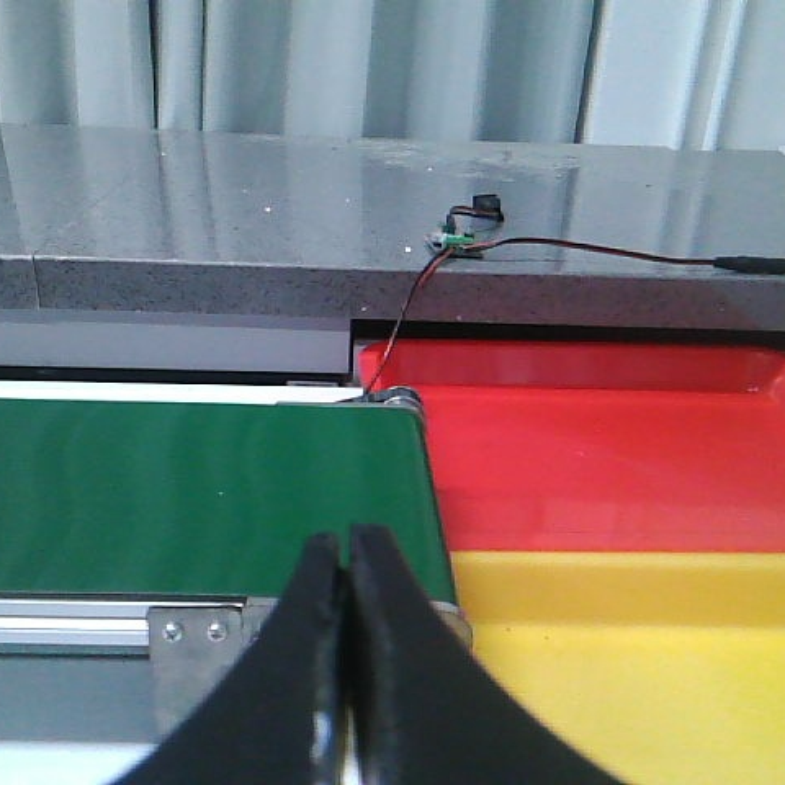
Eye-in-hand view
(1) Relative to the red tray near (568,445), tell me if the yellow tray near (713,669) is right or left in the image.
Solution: right
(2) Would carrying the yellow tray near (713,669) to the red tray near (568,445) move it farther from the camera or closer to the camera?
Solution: farther
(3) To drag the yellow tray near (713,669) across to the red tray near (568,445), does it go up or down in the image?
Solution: up
